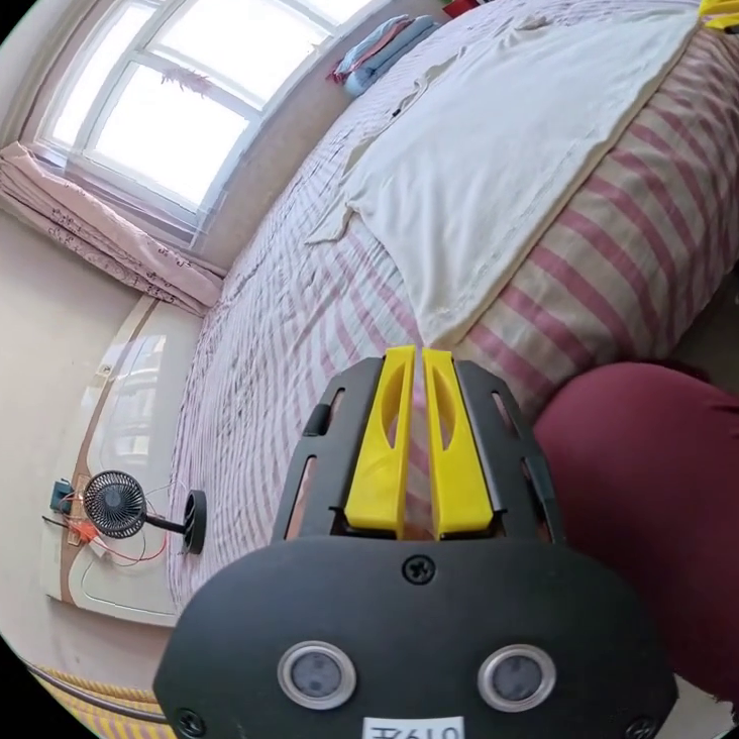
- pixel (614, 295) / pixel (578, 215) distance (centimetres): 6.9
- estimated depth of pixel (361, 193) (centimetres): 51.7
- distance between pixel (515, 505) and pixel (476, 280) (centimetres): 20.1
